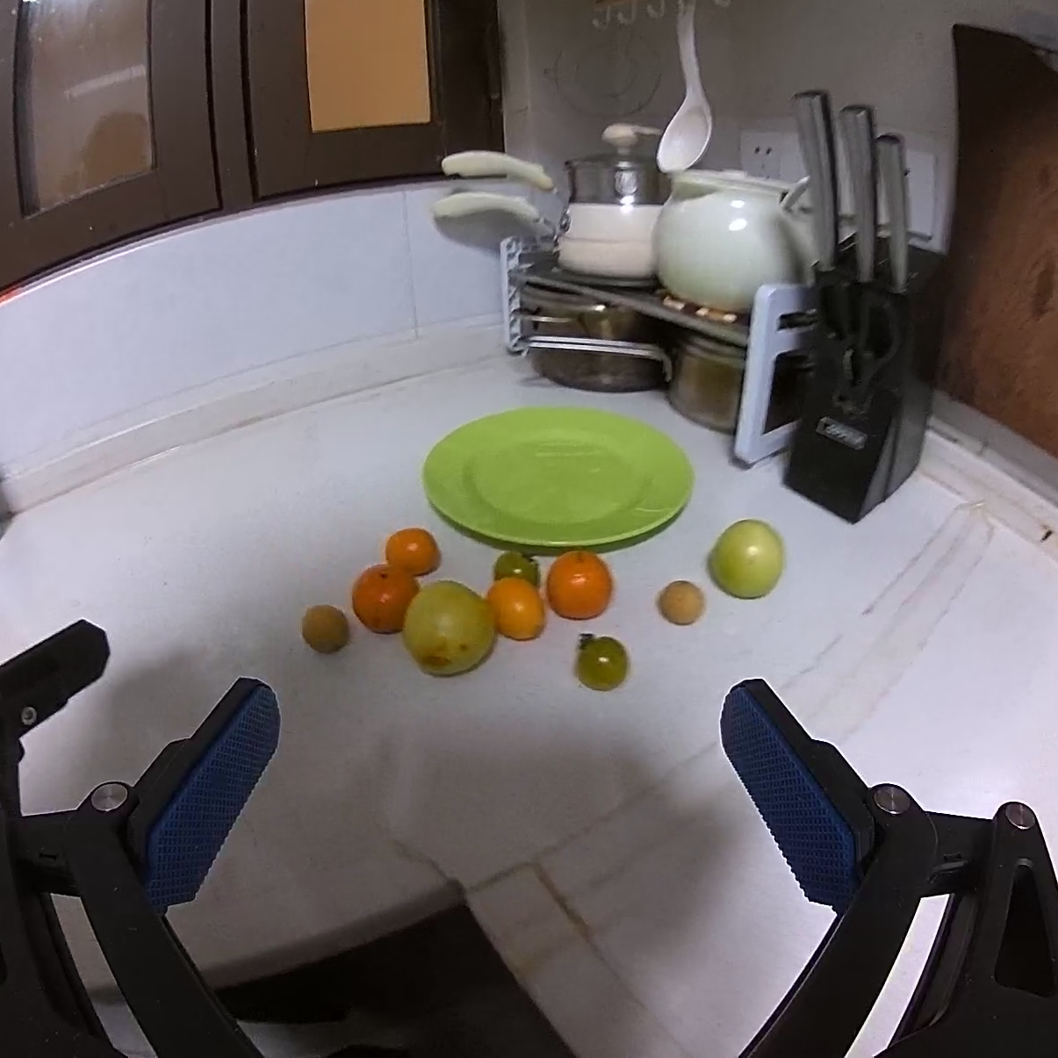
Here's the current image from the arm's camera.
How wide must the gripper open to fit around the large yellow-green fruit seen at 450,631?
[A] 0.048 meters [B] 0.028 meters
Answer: A
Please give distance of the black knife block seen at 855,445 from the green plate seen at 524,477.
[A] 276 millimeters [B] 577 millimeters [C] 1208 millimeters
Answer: A
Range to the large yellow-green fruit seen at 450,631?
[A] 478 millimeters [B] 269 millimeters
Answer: B
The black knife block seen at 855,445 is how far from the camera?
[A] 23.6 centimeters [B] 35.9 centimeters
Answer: B
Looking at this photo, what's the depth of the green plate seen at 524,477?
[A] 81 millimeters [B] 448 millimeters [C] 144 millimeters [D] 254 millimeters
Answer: B
